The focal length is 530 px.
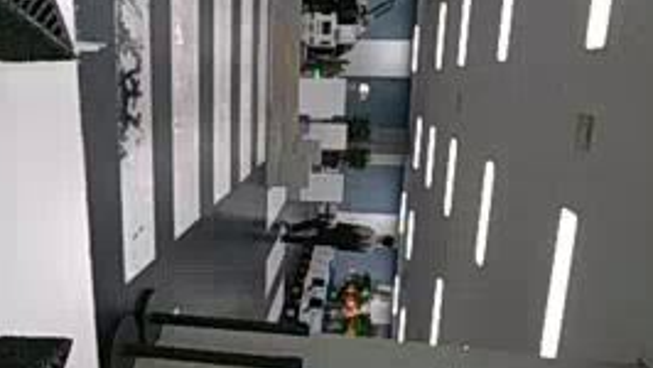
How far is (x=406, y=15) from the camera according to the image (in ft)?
40.790

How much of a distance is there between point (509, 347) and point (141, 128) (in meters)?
4.273

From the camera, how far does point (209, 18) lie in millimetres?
3760

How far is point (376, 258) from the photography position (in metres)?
12.774

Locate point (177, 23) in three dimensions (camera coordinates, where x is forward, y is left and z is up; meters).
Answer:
(3.093, 0.882, 0.954)

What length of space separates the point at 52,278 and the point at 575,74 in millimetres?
4406

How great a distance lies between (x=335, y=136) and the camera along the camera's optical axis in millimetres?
12460

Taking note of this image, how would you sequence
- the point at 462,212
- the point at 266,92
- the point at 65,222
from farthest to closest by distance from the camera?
1. the point at 462,212
2. the point at 266,92
3. the point at 65,222

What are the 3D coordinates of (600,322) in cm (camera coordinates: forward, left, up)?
(359.4, -173.5, -89.3)

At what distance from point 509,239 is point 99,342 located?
172.63 inches

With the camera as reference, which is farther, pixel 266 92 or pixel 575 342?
pixel 266 92

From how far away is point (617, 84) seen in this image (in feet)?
11.822

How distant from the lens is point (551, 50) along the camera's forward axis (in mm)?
4825

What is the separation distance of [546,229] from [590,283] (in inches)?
35.92

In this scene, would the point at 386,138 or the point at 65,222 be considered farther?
the point at 386,138

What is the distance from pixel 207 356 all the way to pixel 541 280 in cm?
324.9

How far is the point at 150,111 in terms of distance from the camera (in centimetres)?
275.0

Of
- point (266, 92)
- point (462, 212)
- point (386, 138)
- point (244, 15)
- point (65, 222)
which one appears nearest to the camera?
point (65, 222)

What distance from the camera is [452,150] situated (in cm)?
888.6

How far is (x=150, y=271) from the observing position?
2862mm

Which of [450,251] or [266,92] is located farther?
[450,251]

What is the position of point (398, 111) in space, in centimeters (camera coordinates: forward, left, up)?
(1263.9, -162.4, 166.6)

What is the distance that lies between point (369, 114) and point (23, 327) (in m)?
12.421
